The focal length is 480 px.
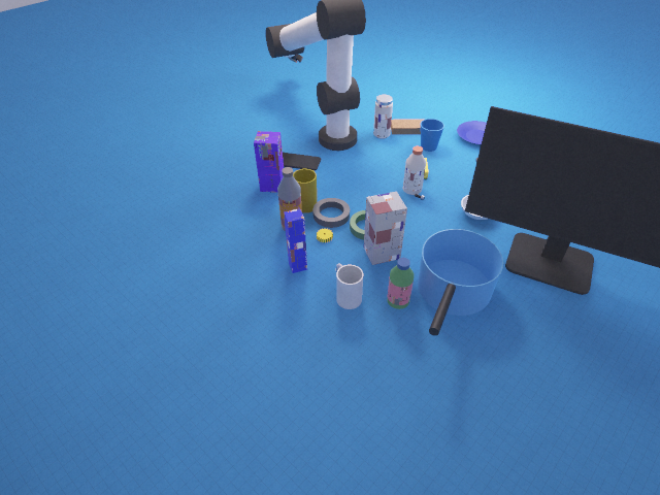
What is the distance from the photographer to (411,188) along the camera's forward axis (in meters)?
1.531

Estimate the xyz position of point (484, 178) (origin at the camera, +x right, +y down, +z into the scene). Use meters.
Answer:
(0.402, -0.179, 1.246)

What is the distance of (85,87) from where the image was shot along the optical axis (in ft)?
6.835

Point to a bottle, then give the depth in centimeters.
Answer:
(400,285), 115.5 centimeters

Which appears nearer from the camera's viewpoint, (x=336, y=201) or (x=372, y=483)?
(x=372, y=483)

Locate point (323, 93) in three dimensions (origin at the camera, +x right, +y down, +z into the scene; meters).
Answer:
(-0.022, -0.515, 1.612)

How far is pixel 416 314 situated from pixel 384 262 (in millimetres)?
190

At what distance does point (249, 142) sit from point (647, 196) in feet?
4.124

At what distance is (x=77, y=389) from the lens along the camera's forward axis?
42.21 inches

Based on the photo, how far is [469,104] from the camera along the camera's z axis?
196.6 centimetres

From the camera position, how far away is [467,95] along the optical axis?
2.022 metres

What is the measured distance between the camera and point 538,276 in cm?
127.9

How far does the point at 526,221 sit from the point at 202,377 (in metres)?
0.903

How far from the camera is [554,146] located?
110.8 centimetres

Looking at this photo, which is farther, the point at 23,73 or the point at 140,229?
the point at 23,73

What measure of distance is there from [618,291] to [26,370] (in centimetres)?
146.2

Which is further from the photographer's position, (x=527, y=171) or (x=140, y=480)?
(x=527, y=171)

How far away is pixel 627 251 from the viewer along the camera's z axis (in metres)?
1.192

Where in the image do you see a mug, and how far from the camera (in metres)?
(349,292), 1.174 metres
